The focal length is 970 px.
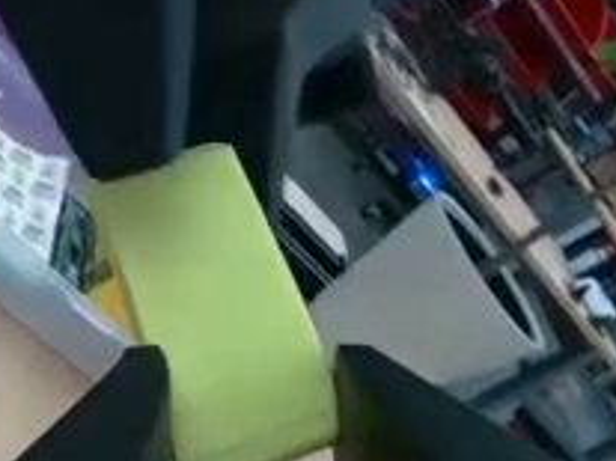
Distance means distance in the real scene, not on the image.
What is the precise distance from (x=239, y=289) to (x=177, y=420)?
18mm

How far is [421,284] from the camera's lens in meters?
0.687

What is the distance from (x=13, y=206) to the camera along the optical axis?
0.417m

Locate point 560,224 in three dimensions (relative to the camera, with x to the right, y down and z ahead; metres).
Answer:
(1.057, -0.026, 4.356)

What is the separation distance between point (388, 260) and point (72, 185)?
29.4 centimetres

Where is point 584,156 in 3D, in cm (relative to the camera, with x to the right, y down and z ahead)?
(122.0, -33.7, 459.7)

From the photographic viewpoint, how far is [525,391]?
142.50 inches

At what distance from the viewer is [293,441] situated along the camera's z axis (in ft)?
0.344

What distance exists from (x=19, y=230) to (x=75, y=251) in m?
0.038

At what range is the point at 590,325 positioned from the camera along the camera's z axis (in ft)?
10.025

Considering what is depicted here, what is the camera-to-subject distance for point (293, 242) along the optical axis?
0.780 metres

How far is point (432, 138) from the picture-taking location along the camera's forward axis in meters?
2.661

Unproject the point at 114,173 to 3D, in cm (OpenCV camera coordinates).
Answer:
(-2.3, -0.7, 11.0)

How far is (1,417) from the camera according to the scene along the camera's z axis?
38.1 cm

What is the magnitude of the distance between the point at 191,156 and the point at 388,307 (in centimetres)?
57.8

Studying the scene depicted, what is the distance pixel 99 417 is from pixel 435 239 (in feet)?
2.019

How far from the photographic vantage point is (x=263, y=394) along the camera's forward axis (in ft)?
0.352

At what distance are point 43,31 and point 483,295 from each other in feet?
1.912
